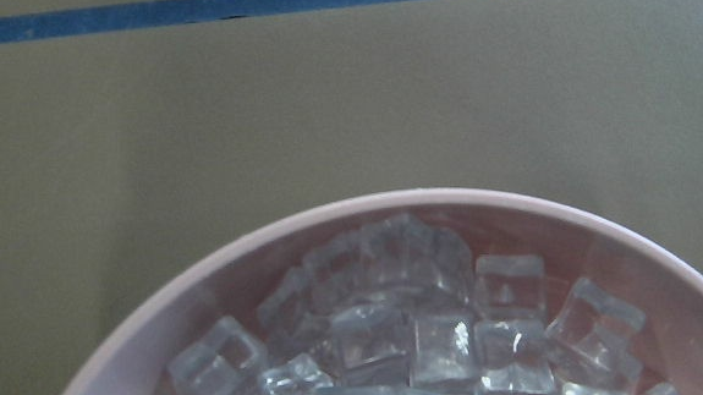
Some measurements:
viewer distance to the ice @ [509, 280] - 181 millimetres
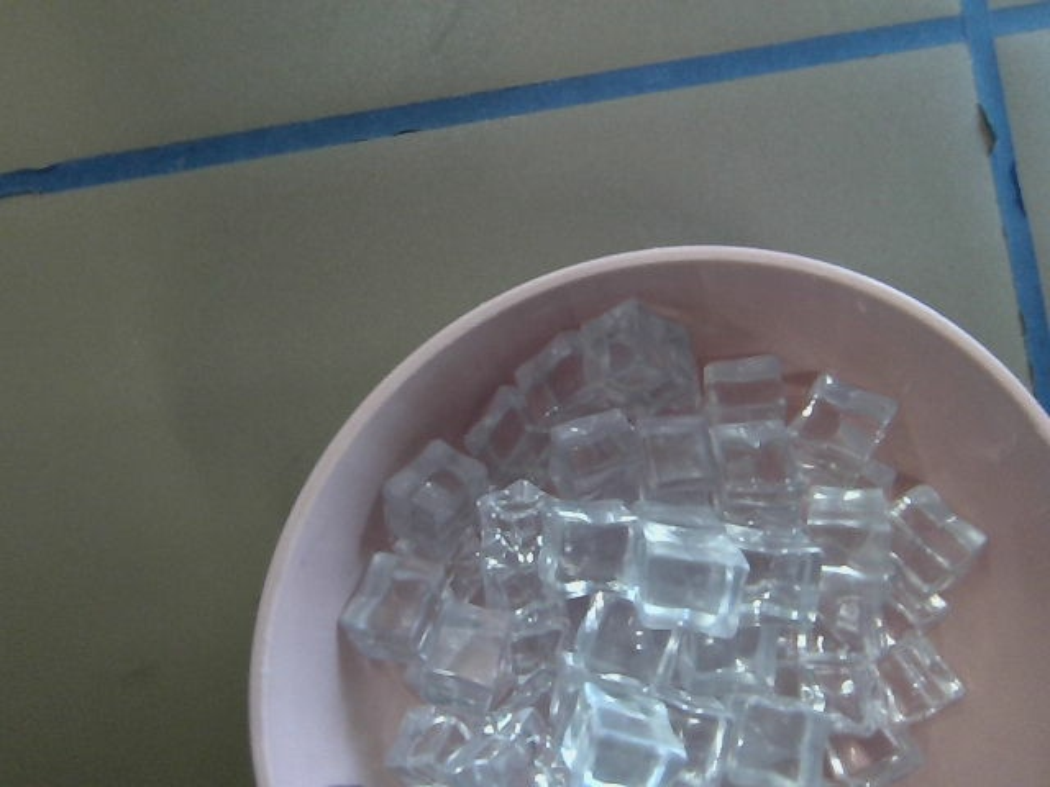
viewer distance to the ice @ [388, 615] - 211 millimetres
